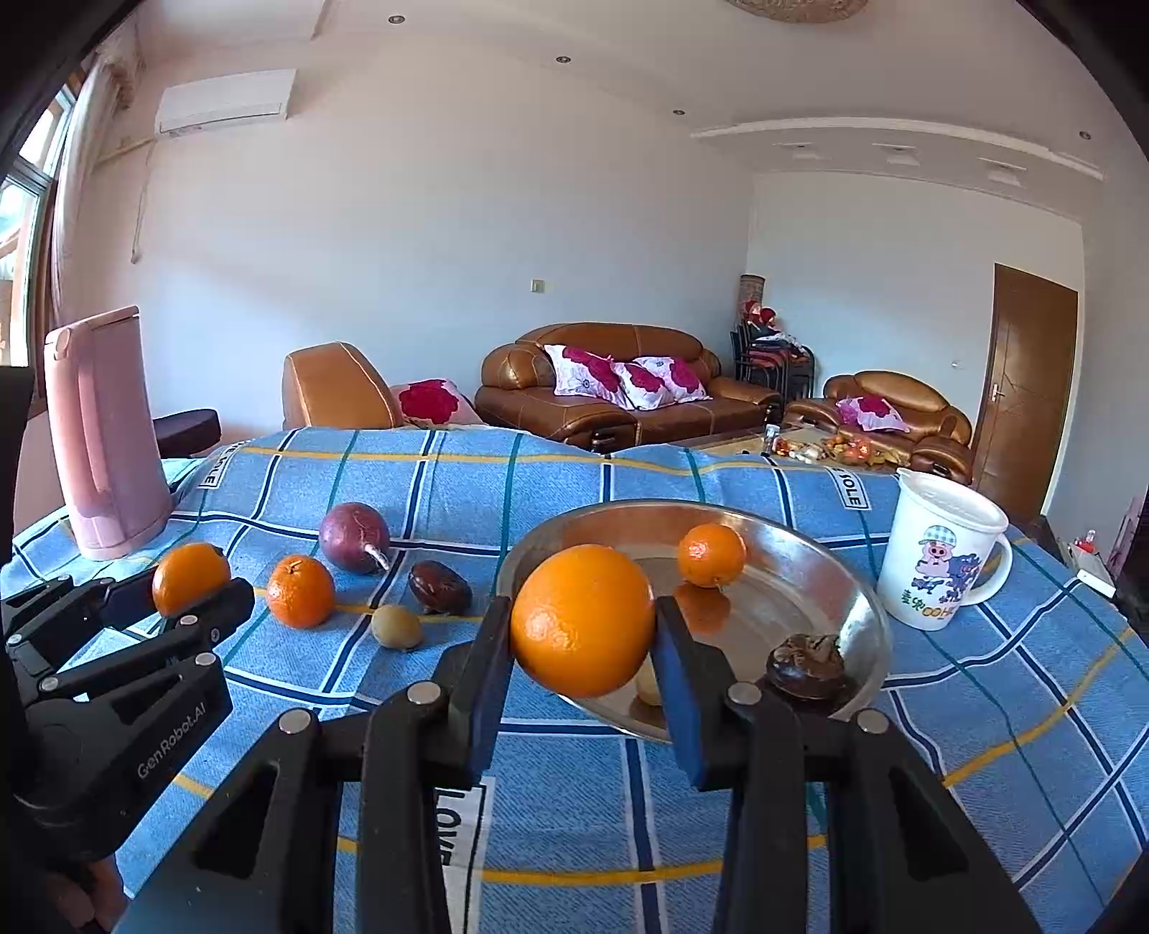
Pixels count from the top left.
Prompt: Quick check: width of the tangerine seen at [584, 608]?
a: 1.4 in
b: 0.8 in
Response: a

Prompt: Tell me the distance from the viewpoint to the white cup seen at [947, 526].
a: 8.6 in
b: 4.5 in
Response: a

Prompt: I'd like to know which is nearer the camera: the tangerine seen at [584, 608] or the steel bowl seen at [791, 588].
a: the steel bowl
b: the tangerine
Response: b

